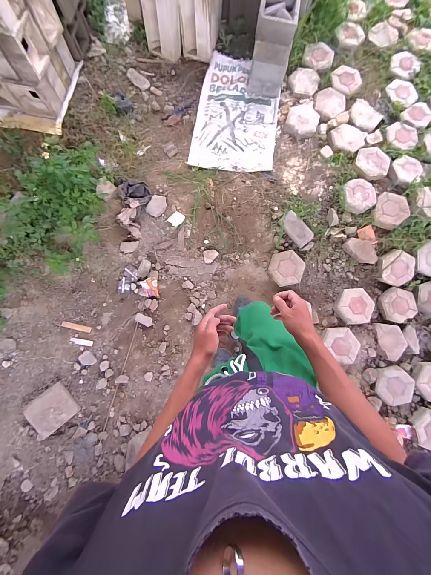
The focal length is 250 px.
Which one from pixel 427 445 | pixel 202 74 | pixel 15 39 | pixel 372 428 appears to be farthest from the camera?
pixel 202 74

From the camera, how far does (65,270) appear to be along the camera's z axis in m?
1.416

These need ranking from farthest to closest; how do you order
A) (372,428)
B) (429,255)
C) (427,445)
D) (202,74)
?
(202,74), (429,255), (427,445), (372,428)

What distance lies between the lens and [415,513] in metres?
0.183

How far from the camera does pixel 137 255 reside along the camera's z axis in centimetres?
147.0

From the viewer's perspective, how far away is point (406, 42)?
1566 mm

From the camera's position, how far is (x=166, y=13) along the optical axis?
55.97 inches

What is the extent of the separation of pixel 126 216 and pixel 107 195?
0.157 m

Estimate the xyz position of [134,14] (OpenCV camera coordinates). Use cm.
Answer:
(-51.4, -173.9, 156.2)

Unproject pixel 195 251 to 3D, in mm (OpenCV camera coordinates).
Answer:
(-122, -221, 1510)

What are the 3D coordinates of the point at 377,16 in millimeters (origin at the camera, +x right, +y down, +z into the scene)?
(1045, -1749, 1586)

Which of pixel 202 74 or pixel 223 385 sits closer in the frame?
pixel 223 385

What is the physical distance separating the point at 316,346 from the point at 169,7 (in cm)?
199.6

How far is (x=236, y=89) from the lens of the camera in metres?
1.596

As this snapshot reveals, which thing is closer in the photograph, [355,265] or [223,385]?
[223,385]

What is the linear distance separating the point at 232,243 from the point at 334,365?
3.699 ft

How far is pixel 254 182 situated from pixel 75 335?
1.387 meters

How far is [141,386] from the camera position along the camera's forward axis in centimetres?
138.7

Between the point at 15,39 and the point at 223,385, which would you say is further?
the point at 15,39

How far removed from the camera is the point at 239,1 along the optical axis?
1463mm

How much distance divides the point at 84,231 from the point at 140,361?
77.7 centimetres

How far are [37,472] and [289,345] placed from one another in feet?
4.627

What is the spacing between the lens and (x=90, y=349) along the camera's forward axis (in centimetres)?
140.1
